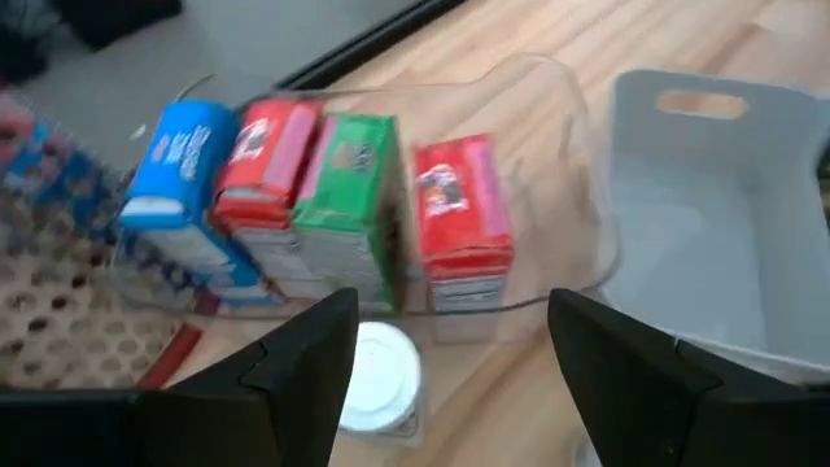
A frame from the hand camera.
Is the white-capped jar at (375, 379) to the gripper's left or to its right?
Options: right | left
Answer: left
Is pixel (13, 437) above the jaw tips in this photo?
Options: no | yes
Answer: no
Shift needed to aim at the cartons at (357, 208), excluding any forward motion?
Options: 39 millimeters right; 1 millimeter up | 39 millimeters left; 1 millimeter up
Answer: 39 millimeters left; 1 millimeter up
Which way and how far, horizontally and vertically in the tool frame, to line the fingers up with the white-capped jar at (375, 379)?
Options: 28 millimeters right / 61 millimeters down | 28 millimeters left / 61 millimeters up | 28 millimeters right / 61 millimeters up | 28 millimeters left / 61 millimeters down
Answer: 28 millimeters left / 61 millimeters down
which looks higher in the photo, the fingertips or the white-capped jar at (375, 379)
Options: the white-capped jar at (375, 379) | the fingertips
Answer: the fingertips
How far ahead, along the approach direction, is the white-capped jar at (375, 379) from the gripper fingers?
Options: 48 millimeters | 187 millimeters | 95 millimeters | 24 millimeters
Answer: 48 millimeters
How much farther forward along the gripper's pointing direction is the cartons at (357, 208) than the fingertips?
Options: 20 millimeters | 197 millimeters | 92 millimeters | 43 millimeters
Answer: 92 millimeters
